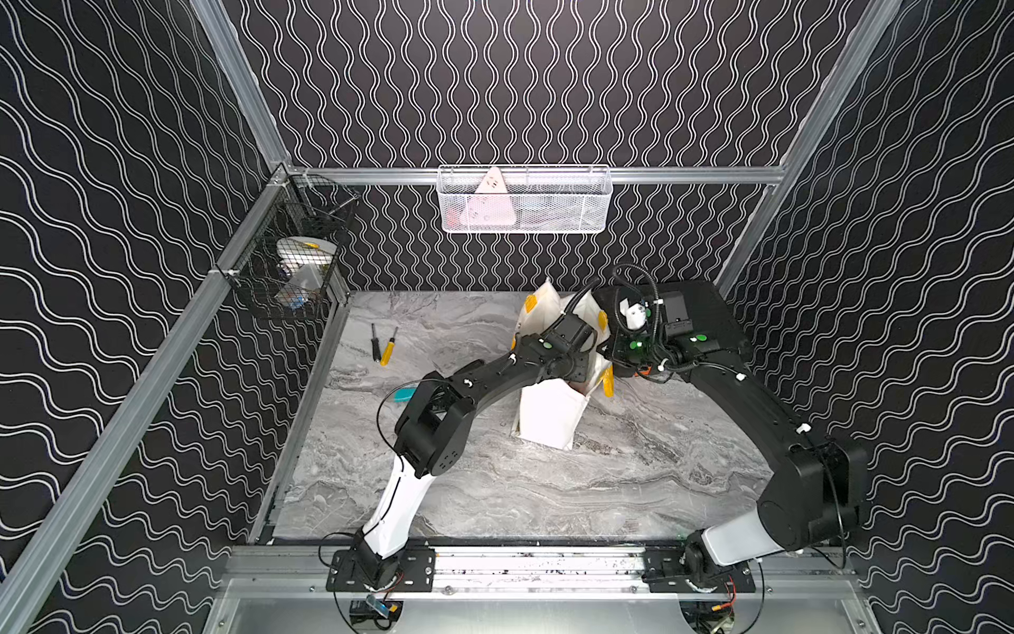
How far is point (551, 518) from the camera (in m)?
0.826
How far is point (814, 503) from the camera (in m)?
0.432
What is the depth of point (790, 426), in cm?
47.6
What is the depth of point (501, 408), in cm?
98.4
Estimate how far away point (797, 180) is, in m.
0.937
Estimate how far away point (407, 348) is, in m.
1.098
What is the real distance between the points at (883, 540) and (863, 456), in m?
0.435
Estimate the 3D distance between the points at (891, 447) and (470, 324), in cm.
93.1
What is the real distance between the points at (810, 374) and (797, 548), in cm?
56.2
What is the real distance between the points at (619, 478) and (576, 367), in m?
0.268
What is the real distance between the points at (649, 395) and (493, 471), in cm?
44.2
